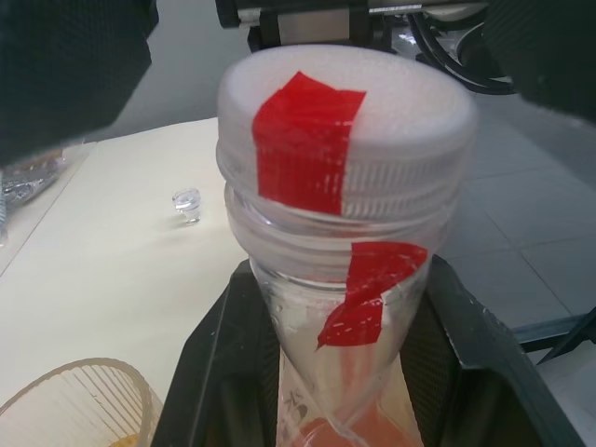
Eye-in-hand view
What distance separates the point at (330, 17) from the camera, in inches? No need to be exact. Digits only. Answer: 4
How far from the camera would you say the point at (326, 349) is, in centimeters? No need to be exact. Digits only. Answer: 6
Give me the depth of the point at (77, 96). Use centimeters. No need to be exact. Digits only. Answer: 6
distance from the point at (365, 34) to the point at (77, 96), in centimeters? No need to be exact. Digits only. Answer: 8
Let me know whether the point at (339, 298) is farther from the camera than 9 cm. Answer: no
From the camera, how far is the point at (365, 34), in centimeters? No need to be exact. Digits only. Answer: 10
